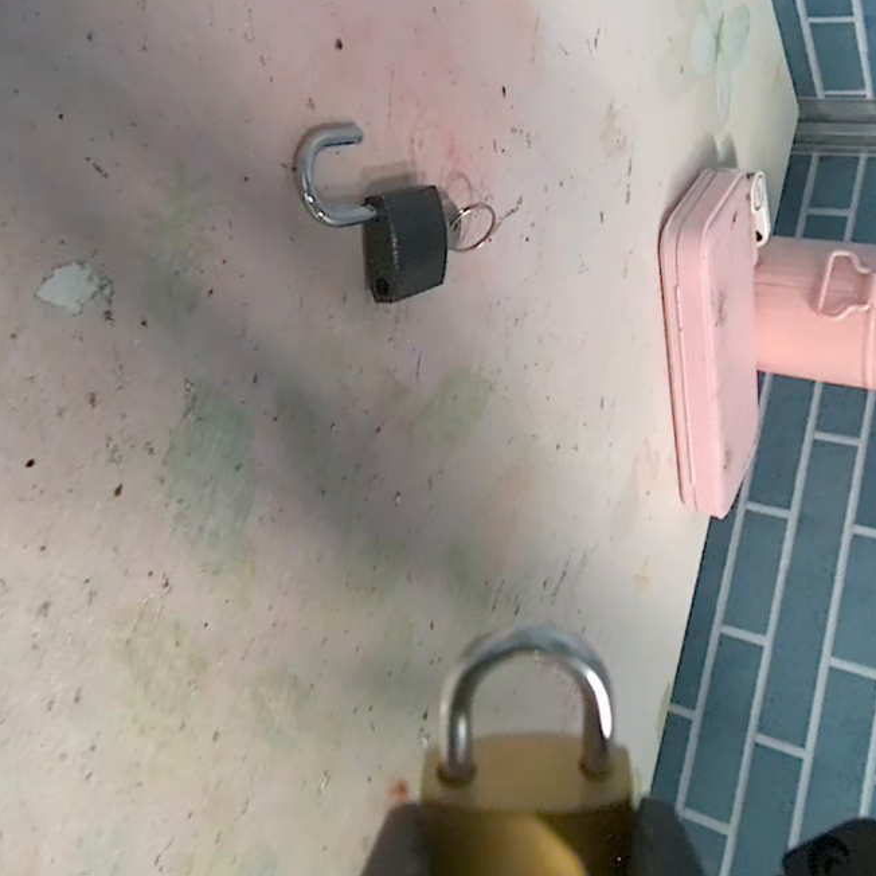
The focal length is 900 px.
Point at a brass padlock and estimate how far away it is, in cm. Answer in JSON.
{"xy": [524, 800], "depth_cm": 8.7}
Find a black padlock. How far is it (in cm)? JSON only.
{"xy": [409, 234], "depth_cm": 28.6}
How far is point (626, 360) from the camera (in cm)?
48.8
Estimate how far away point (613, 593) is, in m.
0.508
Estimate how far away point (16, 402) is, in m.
0.194
